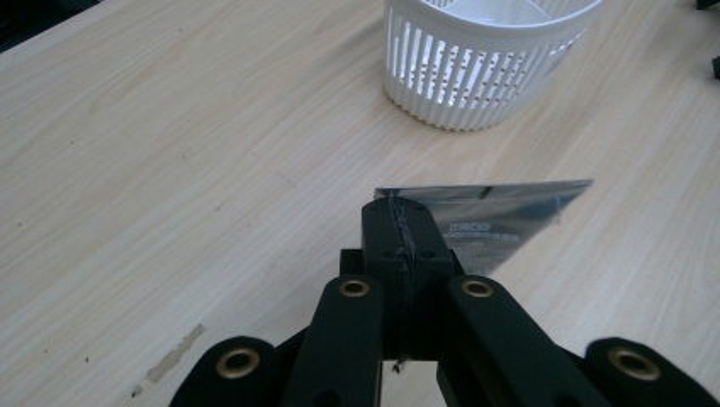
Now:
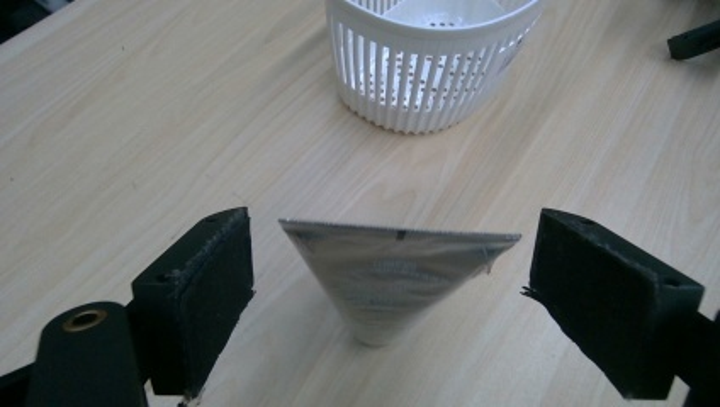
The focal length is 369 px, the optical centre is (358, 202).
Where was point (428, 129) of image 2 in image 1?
[469, 127]
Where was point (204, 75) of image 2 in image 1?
[255, 60]
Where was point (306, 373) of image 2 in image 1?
hidden
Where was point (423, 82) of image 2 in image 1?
[474, 76]
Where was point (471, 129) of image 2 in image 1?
[510, 131]
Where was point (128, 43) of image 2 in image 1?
[185, 25]
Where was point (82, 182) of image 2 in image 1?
[136, 150]
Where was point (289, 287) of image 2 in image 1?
[327, 264]
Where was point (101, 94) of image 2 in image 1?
[157, 70]
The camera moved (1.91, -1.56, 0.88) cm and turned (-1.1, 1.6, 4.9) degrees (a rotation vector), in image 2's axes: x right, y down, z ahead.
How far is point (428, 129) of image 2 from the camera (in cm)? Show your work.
In image 1: (469, 127)
Lens distortion: small
Without the rotation = (469, 127) rotated by (1.1, -1.6, -4.9) degrees = (451, 111)
Shift in x = 451 − 428 = 23 px
Pixels from centre = 451 − 358 = 93 px
Depth = (focal length × move right − pixels from centre × move ahead) ÷ shift = (369 × 1.91 − 93 × 0.88) ÷ 23 = (704.79 − 81.84) ÷ 23 = 622.95 ÷ 23 = 27.1 cm
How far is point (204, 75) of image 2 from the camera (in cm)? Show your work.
In image 1: (255, 60)
Lens distortion: small
Without the rotation = (255, 60) rotated by (1.1, -1.6, -4.9) degrees = (231, 60)
Shift in x = 231 − 204 = 27 px
Pixels from centre = 231 − 358 = -127 px
Depth = (focal length × move right − pixels from centre × move ahead) ÷ shift = (369 × 1.91 − (-127) × 0.88) ÷ 27 = (704.79 − (-111.76)) ÷ 27 = 816.55 ÷ 27 = 30.2 cm
